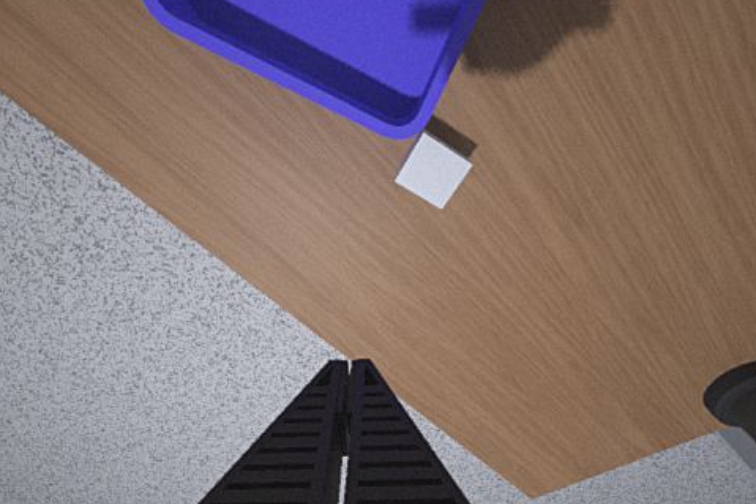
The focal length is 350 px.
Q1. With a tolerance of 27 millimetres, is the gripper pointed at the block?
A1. No

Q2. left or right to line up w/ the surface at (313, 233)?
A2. left

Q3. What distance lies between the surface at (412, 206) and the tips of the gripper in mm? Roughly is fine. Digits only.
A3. 213

